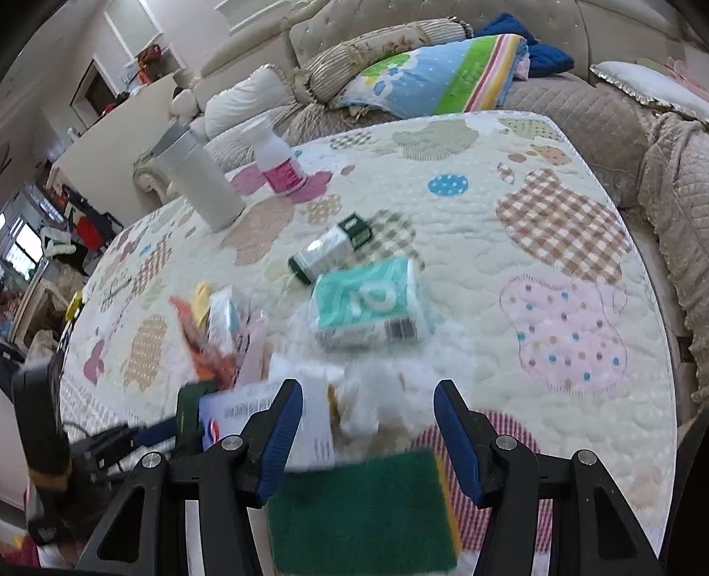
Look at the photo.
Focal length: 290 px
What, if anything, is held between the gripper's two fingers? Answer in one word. Nothing
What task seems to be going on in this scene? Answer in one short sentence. A robot seems to be picking up or sorting small household items on a covered surface.
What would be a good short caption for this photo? Robot gripper over a cluttered quilt
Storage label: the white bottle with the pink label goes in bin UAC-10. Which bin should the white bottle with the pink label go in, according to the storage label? It should go in bin UAC-10.
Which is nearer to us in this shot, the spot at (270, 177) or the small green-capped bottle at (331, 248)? The small green-capped bottle at (331, 248)
